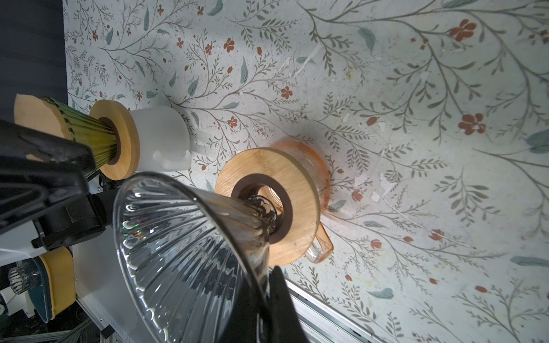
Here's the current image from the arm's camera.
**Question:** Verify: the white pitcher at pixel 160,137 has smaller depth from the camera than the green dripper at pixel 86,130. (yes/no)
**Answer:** No.

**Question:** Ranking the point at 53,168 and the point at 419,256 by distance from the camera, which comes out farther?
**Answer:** point at 419,256

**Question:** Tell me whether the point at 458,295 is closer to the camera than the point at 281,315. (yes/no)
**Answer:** No.

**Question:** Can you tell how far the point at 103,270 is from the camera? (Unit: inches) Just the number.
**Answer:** 21.7

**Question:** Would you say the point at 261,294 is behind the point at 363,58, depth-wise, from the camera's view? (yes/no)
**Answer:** No.

